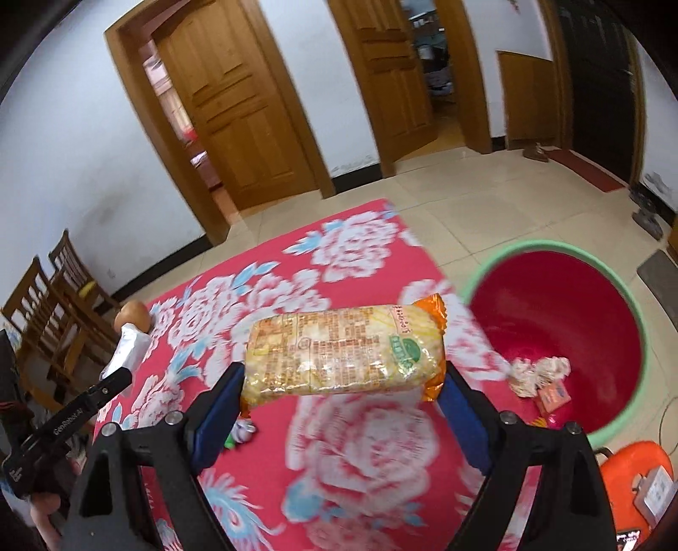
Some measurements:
### I want to know how far the silver packet at (127, 350) is from the camera. (Unit: mm)
180 millimetres

### For this image, determine the depth of the orange cracker packet at (343, 352). (Unit: mm)
103 millimetres

### Judge whether the point at (538, 414) lies more than 700 millimetres away from the camera. Return a boolean.
false

### How far is the silver packet at (127, 350) to the orange cracker packet at (343, 352)? (Unit: mm)
218 millimetres

### So how far away from us is the point at (324, 352) in this picture? (Unit: mm)
104 millimetres

### Depth reading at the point at (218, 437)? (Unit: mm)
76 millimetres

